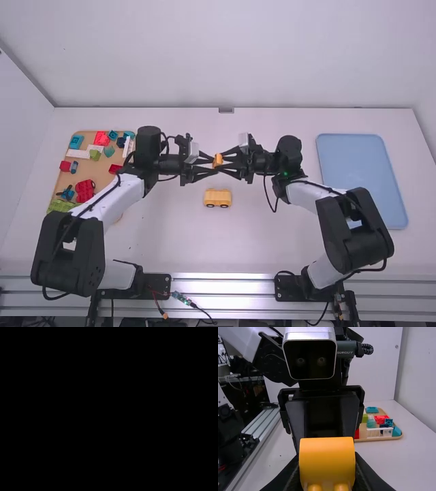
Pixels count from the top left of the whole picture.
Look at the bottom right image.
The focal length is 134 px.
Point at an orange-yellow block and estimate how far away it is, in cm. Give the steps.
Location: (327, 458)
Edge pixels: (298, 464), (355, 464)
Apparent size = 355 - 298 = 57 px
Real size ≈ 3.3 cm
Distance = focal length * real size / apparent size = 134 * 3.3 / 57 = 7.8 cm
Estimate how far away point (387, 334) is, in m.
0.684
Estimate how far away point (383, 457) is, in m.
0.422
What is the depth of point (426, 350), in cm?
56.1
